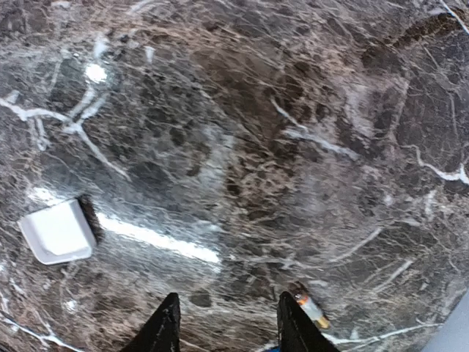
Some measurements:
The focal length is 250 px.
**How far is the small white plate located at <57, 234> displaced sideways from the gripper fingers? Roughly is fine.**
left: 0.11 m

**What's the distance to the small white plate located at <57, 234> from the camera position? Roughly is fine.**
about 0.14 m

